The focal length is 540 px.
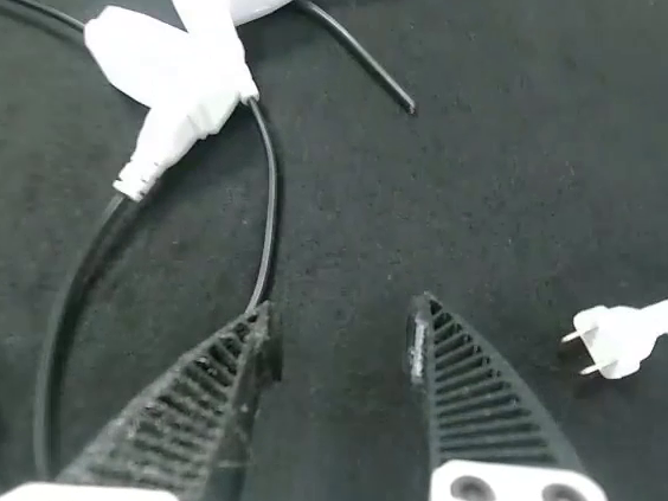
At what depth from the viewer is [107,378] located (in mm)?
169

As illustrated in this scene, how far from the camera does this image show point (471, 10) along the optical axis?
0.761 ft

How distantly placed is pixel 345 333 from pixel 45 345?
0.096 meters

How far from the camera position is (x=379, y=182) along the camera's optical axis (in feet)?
0.659

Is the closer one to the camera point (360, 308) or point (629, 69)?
point (360, 308)

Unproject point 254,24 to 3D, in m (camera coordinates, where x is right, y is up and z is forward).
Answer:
(-0.033, 0.092, 0.219)

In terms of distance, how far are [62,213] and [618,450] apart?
0.201 metres

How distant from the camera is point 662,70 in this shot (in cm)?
23.1

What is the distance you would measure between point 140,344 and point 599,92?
202 millimetres

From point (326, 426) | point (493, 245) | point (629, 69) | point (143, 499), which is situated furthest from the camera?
point (629, 69)

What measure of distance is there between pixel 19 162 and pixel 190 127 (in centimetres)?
6.4

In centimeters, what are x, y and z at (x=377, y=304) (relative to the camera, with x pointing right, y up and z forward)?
(1.5, -1.9, 18.5)

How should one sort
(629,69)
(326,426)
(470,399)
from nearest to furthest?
(470,399), (326,426), (629,69)

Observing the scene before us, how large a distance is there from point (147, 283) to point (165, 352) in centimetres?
2.4

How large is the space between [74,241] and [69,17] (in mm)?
93

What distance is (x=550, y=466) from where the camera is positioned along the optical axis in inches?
3.31

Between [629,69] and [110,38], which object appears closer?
[110,38]

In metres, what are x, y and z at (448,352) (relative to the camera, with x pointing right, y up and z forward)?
(0.024, -0.022, 0.115)

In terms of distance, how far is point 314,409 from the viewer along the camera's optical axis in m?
0.172

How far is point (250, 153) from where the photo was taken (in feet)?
0.654

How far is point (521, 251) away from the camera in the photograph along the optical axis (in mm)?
197

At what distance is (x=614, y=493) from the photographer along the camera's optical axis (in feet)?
0.565

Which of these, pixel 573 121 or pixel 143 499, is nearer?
pixel 143 499
